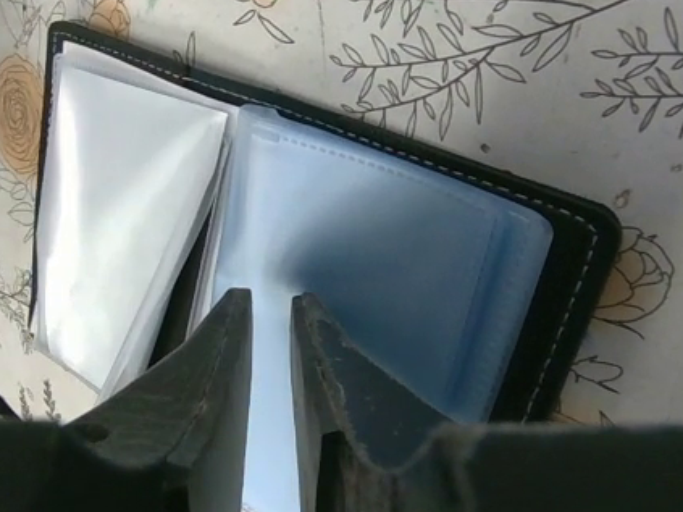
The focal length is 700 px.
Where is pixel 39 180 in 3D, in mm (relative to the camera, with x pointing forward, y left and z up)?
(211, 95, 24)

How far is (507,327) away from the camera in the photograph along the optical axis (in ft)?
0.415

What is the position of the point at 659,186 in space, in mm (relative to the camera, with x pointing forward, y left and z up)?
(114, -50, 11)

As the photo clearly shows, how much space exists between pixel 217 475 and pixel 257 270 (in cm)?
8.4

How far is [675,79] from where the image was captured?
10.9 centimetres

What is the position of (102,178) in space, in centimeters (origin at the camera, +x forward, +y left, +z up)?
(17.9, 6.4, 2.1)

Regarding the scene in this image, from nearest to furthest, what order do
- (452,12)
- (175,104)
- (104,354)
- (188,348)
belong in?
(188,348)
(452,12)
(175,104)
(104,354)

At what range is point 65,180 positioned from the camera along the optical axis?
187 mm

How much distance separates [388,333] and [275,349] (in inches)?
1.30

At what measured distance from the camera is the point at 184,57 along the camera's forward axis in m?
0.169

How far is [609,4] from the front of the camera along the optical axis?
112 millimetres

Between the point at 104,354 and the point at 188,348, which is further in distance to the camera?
the point at 104,354

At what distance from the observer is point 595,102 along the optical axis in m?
0.117

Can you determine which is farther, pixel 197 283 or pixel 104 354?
pixel 104 354

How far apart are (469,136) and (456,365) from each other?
1.68 inches

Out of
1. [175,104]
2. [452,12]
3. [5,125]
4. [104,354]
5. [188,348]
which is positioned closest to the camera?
[188,348]

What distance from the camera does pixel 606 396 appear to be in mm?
126

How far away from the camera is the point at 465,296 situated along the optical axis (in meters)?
0.130

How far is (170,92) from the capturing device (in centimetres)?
16.6

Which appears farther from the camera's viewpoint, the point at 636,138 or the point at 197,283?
the point at 197,283

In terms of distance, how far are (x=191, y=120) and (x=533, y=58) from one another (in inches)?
3.08

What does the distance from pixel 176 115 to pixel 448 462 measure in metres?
0.142
